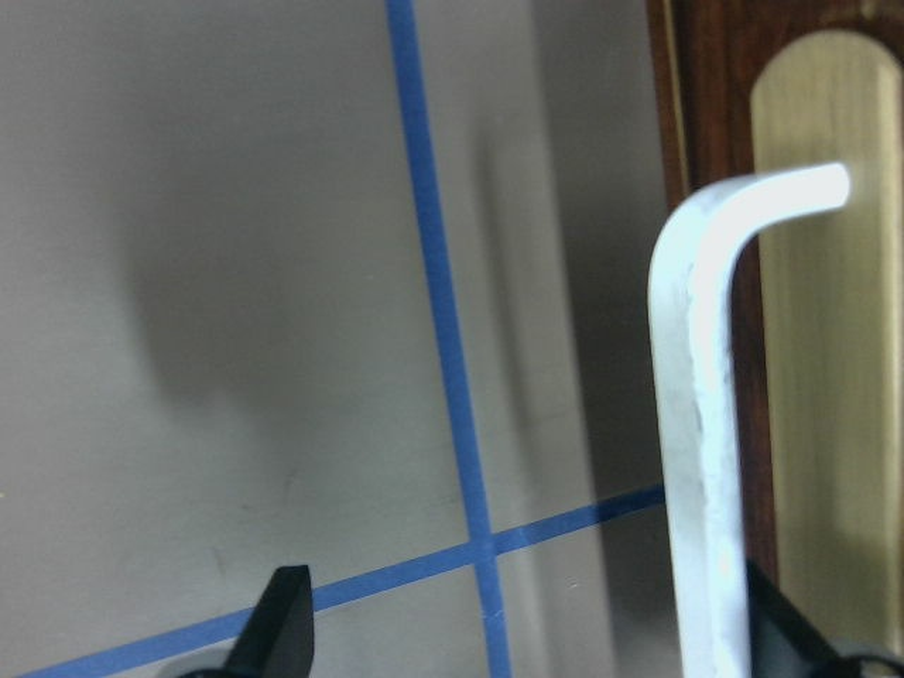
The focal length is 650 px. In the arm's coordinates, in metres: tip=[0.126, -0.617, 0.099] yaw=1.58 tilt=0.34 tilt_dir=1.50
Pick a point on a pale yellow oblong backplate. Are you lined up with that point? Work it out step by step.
Pale yellow oblong backplate: at (827, 98)
Going straight down, the gripper lands at: (401, 454)
Gap right in the picture ≈ 0.060 m
Gap up in the picture ≈ 0.108 m
Picture right, in the arm's axes = (cos(yaw), sin(yaw)) = (cos(1.58), sin(1.58)) = (-0.009, 1.000)
Picture up, in the arm's axes = (-sin(yaw), cos(yaw)) = (-1.000, -0.009)
Move = gap right × picture right + gap up × picture up = 0.060 × (-0.009, 1.000) + 0.108 × (-1.000, -0.009) = (-0.109, 0.059) m
New position = tip + move = (0.126, -0.617) + (-0.109, 0.059) = (0.017, -0.558) m
Length of the move = √((-0.109)² + 0.059²) = 0.124 m
Lined up (within 0.02 m)? 0.124 ≥ 0.02, so no
